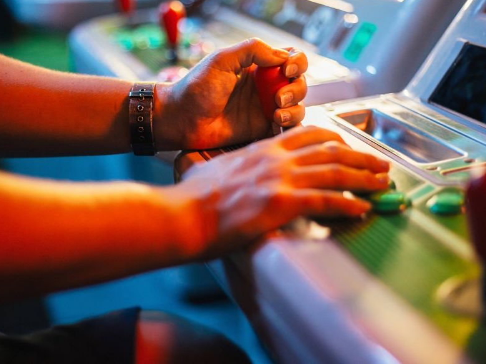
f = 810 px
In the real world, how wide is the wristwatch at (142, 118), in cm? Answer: 1.9 centimeters
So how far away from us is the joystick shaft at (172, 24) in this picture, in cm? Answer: 83.5 centimeters
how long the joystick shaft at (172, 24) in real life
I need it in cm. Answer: 6.5 centimeters
